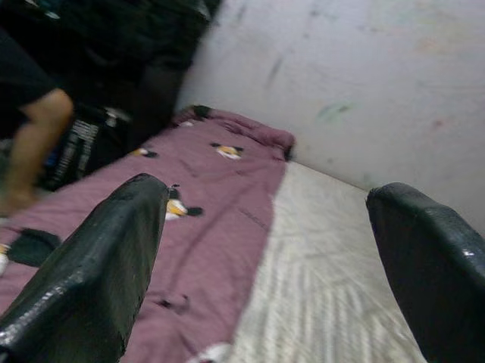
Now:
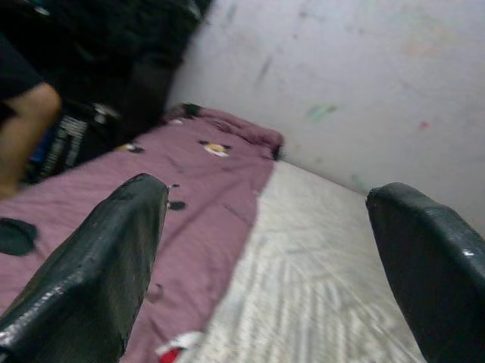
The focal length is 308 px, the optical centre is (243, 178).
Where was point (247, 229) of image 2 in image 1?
[264, 234]
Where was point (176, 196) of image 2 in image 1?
[192, 201]
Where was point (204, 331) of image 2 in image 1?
[231, 342]
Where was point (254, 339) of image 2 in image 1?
[280, 348]
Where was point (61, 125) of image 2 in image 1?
[73, 130]
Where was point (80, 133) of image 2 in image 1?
[92, 137]
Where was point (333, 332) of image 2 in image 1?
[358, 339]
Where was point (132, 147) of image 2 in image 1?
[146, 151]
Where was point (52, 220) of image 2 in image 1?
[73, 229]
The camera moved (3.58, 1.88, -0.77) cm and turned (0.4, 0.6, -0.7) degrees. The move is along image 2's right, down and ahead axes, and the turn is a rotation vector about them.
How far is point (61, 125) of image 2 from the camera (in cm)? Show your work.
Match in image 1: (73, 130)
Lens distortion: small
With the camera's turn undone = (73, 130) rotated by (-0.4, -0.6, 0.7) degrees = (70, 130)
Disparity in x = 70 − 61 = 9 px, too small to triangulate
Depth by eye ≈ 121.6 cm
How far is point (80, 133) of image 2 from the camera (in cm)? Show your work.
Match in image 1: (92, 137)
Lens distortion: small
With the camera's turn undone = (92, 137) rotated by (-0.4, -0.6, 0.7) degrees = (89, 137)
Disparity in x = 89 − 80 = 9 px, too small to triangulate
Depth by eye ≈ 122.4 cm
